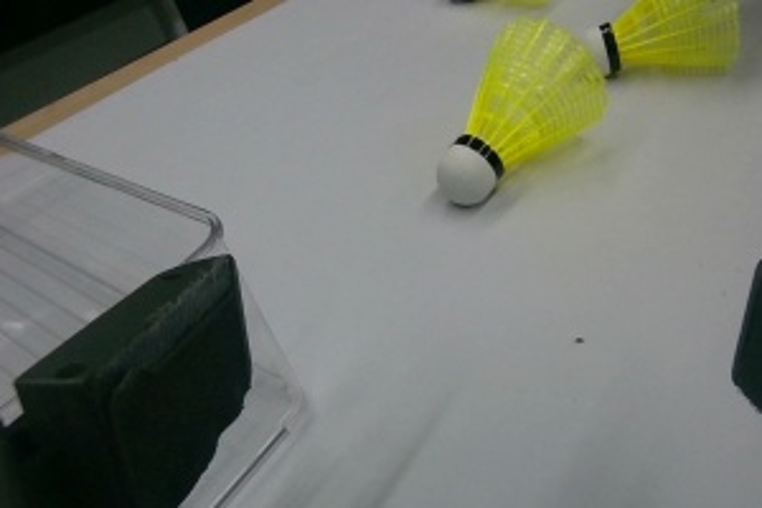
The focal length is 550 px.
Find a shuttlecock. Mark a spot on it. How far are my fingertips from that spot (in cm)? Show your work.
Where the fingertips would meet: at (501, 314), depth: about 11.2 cm
Shuttlecock: at (539, 95), depth: about 24.1 cm
Ahead = object depth - fingertip depth = 24.1 - 11.2 = 12.9 cm
Right of the fingertips: about 2.8 cm
Down from the fingertips: about -9.4 cm
Total distance = sqrt(ahead^2 + right^2 + down^2) = sqrt(12.9^2 + 2.8^2 + (-9.4)^2) = 16.2 cm
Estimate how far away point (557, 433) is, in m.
0.170
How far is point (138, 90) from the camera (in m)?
0.397
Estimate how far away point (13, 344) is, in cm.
22.6
